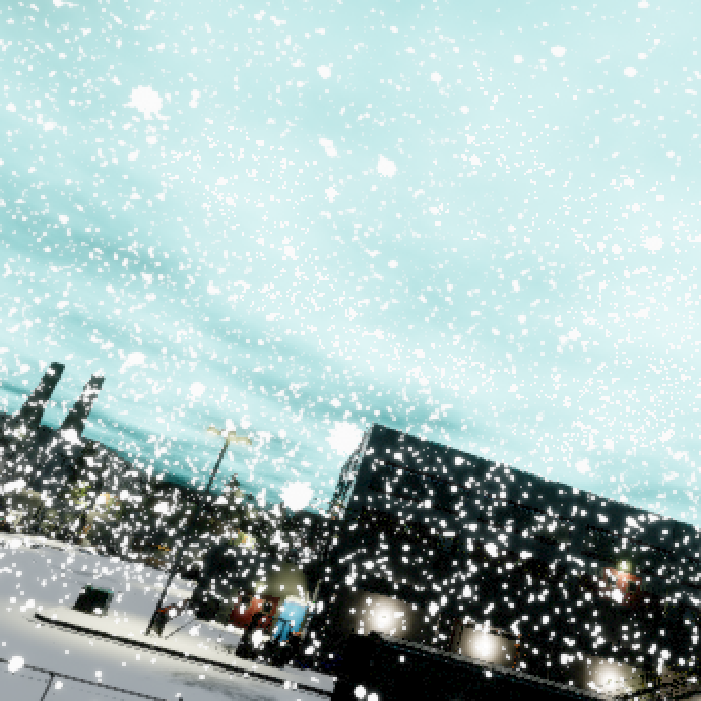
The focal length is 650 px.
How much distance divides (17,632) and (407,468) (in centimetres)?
2469

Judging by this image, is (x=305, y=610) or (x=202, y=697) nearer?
(x=202, y=697)

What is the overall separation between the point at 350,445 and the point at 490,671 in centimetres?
1497

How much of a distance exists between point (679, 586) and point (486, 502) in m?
15.6

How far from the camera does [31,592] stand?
4105 cm

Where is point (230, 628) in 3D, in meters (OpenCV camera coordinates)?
(-2.83, 7.21, 18.44)

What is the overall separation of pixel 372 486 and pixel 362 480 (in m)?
0.85

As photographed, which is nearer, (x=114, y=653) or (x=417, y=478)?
(x=114, y=653)

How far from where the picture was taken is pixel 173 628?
39145 millimetres

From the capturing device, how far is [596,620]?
4432 centimetres

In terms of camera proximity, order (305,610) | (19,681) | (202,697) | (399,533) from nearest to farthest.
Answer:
(19,681), (202,697), (399,533), (305,610)

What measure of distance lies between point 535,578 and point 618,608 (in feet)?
19.2

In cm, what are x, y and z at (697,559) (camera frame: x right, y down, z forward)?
(2633, 1573, 4605)

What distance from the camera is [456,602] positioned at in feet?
140

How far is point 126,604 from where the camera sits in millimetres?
44850

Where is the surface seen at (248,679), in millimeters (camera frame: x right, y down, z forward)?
(-3958, 14391, 31084)

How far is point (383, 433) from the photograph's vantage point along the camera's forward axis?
46728 millimetres

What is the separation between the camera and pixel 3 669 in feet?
68.0

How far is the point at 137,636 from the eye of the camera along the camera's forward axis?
33.0 m

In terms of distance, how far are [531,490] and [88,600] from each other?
1103 inches

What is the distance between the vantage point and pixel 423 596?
42.7 metres

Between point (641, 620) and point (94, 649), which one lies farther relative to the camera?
point (641, 620)

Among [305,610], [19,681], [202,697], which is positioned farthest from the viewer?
[305,610]
